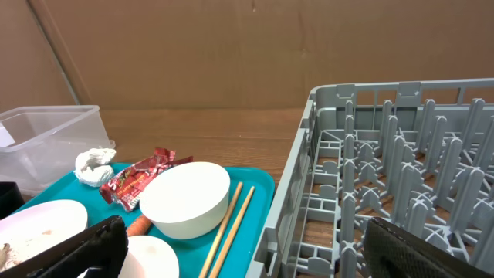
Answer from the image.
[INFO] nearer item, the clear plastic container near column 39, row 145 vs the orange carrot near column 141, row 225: the orange carrot
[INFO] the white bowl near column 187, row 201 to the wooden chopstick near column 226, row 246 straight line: 7.6 centimeters
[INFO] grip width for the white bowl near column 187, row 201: 11.4 centimeters
